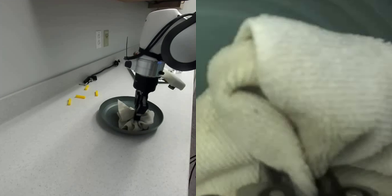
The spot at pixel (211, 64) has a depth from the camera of 6 inches.
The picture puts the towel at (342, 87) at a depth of 6 inches.
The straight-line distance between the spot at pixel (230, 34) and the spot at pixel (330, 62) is 2 inches.
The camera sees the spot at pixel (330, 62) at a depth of 6 inches.
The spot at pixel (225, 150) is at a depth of 6 inches.
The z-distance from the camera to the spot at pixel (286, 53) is 6 inches.
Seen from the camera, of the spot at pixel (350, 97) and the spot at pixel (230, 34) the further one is the spot at pixel (230, 34).
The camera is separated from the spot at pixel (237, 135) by 6 inches.
